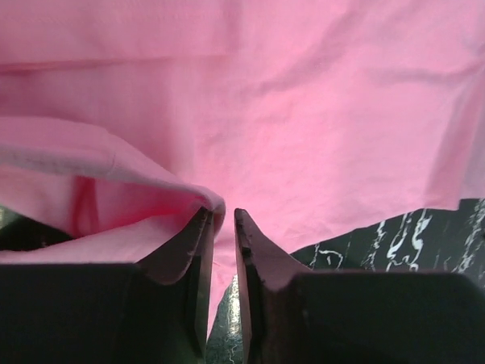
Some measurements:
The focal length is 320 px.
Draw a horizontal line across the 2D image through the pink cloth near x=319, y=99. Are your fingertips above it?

no

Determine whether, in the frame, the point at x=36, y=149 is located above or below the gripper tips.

above

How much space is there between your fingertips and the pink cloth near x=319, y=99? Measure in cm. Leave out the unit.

10.3

